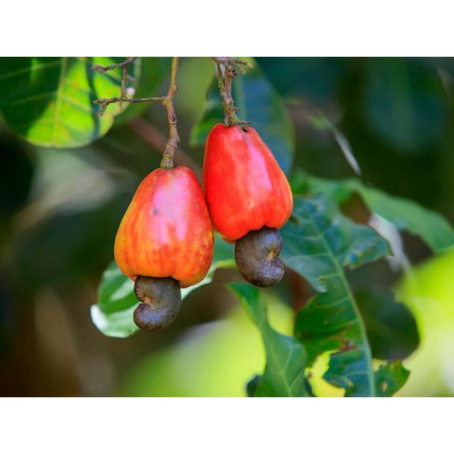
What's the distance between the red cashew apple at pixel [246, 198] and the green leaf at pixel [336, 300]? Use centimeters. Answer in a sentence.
The segment joining the red cashew apple at pixel [246, 198] and the green leaf at pixel [336, 300] has a length of 21.0 cm.

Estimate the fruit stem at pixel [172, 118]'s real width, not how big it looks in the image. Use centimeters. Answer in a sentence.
The true width of the fruit stem at pixel [172, 118] is 0.4 cm.

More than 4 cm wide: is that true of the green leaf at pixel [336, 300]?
Yep.

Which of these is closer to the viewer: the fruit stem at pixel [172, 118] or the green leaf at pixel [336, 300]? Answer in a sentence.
Depth-wise, of the fruit stem at pixel [172, 118] and the green leaf at pixel [336, 300], the nearer is the fruit stem.

